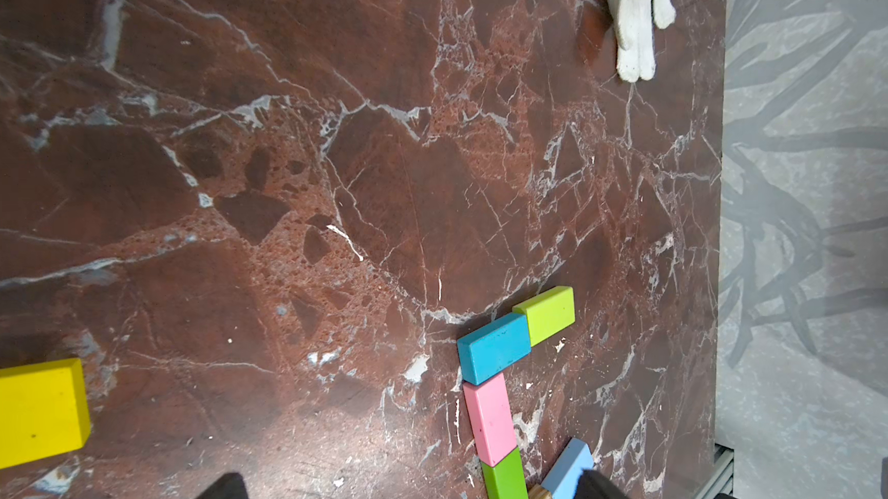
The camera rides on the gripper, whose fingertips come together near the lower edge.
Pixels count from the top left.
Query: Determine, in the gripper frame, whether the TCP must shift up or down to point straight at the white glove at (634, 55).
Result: For pointing at the white glove at (634, 55), the required vertical shift in the gripper frame is up.
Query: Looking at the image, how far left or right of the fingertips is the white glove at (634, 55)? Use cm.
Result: Looks like 21.8 cm to the right.
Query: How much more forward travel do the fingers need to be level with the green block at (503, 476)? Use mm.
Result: 113 mm in the pointing direction.
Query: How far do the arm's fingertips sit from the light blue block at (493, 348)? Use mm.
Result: The fingertips are 163 mm from the light blue block at (493, 348).
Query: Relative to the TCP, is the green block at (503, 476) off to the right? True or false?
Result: True
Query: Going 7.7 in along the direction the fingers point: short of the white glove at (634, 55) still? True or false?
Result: True
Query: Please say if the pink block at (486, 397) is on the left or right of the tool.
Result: Confirmed: right.
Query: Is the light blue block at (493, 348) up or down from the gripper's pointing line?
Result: To aim directly at the light blue block at (493, 348), the end effector must shift, in its own frame, down.
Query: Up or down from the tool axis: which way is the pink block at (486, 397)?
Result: In the gripper's own frame, pointing straight at the pink block at (486, 397) requires the gripper to move down.
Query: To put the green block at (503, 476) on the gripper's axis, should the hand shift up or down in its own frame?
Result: In gripper coordinates, pointing straight at the green block at (503, 476) requires the gripper to move down.
